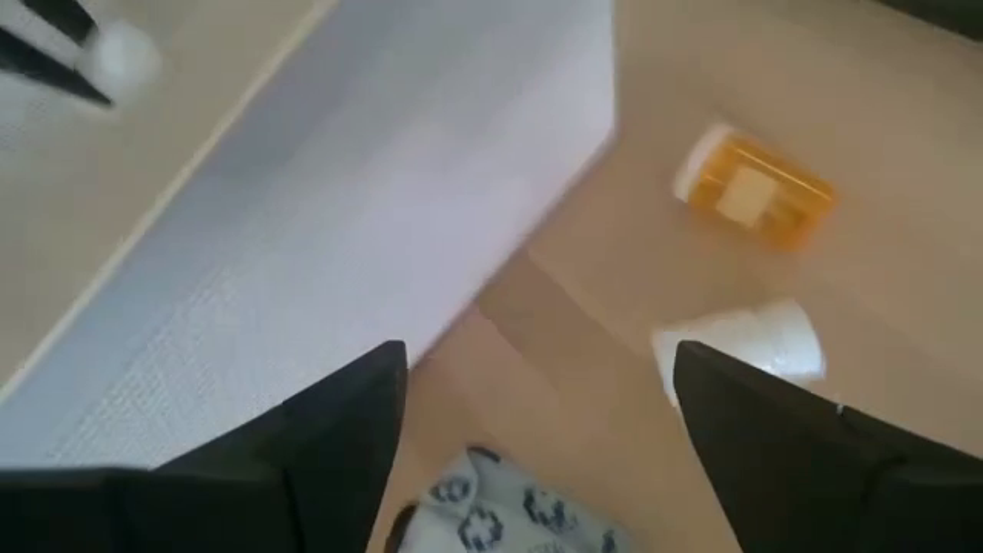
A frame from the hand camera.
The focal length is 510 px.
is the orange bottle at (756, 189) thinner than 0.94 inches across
no
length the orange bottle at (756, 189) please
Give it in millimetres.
Roughly 72 millimetres.
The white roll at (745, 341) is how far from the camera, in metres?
I'd say 0.236 metres.
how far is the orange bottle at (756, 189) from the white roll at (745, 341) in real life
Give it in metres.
About 0.084 metres, straight-line.
